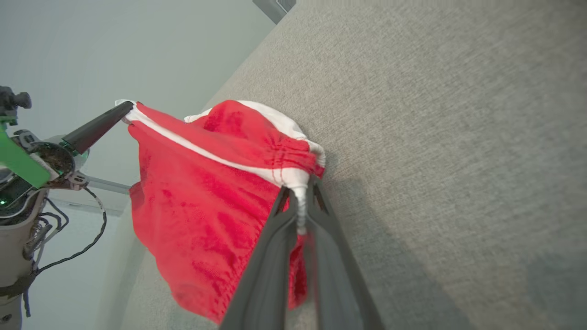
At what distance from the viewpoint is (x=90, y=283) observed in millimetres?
753

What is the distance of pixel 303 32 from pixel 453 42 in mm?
141

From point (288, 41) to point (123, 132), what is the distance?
0.793 metres

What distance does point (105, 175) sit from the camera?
0.925 metres

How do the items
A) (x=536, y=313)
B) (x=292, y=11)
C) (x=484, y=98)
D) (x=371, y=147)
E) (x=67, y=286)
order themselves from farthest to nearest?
(x=67, y=286), (x=292, y=11), (x=371, y=147), (x=484, y=98), (x=536, y=313)

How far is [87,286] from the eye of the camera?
0.742m

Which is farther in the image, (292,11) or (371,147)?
(292,11)

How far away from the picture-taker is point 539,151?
0.256 feet

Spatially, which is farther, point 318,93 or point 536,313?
point 318,93

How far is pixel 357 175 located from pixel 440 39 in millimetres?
85

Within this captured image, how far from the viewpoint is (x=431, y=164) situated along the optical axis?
10.1 cm

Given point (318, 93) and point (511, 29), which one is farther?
point (318, 93)

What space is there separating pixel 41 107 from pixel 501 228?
39.63 inches

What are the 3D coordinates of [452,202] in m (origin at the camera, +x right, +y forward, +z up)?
(0.066, 0.092, -0.016)

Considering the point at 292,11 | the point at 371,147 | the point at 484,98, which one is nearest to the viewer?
the point at 484,98

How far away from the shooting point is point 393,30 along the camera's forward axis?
14.0 cm

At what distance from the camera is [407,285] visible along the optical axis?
0.094 meters

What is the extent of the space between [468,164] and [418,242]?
0.039m

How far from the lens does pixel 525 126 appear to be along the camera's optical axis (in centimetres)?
8.3

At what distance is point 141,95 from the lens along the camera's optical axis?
671 millimetres

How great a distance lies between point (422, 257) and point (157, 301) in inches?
10.46

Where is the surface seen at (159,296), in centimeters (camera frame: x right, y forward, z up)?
(-14.0, 23.3, -14.1)

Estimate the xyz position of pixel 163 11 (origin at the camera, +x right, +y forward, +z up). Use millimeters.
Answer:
(-297, 509, 352)
